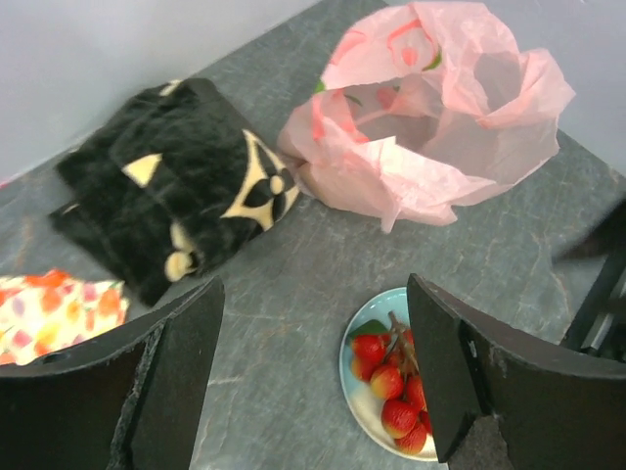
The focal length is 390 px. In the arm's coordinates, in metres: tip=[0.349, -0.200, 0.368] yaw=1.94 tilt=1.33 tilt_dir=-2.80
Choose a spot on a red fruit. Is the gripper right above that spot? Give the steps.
Red fruit: at (398, 416)
Where the gripper would land: (285, 377)
Gap right in the image: about 0.119 m
Gap up in the image: about -0.044 m
Image right, in the arm's axes = (cos(yaw), sin(yaw)) = (cos(1.94), sin(1.94)) = (-0.361, 0.933)
Image up, in the arm's axes = (-sin(yaw), cos(yaw)) = (-0.933, -0.361)
Move = gap right * image right + gap up * image up = 0.119 * (-0.361, 0.933) + (-0.044) * (-0.933, -0.361) = (-0.002, 0.127) m
Target = tip + move = (0.349, -0.200) + (-0.002, 0.127) = (0.347, -0.073) m
Length of the move = sqrt((-0.002)^2 + 0.127^2) = 0.127 m
Lined up (within 0.02 m)? 0.127 >= 0.02, so no
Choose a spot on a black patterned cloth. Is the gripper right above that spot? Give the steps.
Black patterned cloth: at (174, 183)
Where the gripper would land: (285, 377)
Gap right in the image: about -0.148 m
Gap up in the image: about 0.215 m
Image right, in the arm's axes = (cos(yaw), sin(yaw)) = (cos(1.94), sin(1.94)) = (-0.361, 0.933)
Image up, in the arm's axes = (-sin(yaw), cos(yaw)) = (-0.933, -0.361)
Move = gap right * image right + gap up * image up = -0.148 * (-0.361, 0.933) + 0.215 * (-0.933, -0.361) = (-0.147, -0.216) m
Target = tip + move = (0.349, -0.200) + (-0.147, -0.216) = (0.202, -0.416) m
Length of the move = sqrt((-0.147)^2 + (-0.216)^2) = 0.261 m
Lined up (within 0.02 m)? 0.261 >= 0.02, so no
